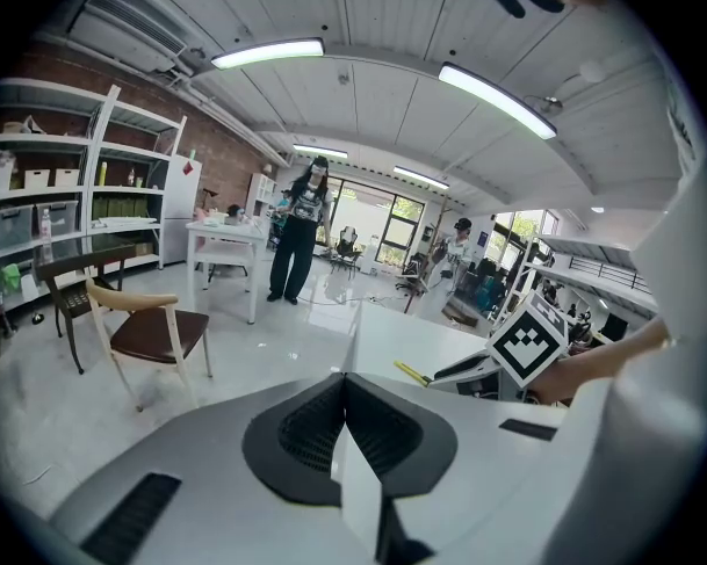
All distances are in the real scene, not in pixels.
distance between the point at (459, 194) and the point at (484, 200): 66 cm
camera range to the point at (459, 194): 392 cm
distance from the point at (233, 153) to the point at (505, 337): 474 cm
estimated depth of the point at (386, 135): 261 cm
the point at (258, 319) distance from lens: 152 cm
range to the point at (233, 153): 281 cm
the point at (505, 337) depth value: 16 cm
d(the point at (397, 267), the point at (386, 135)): 312 cm
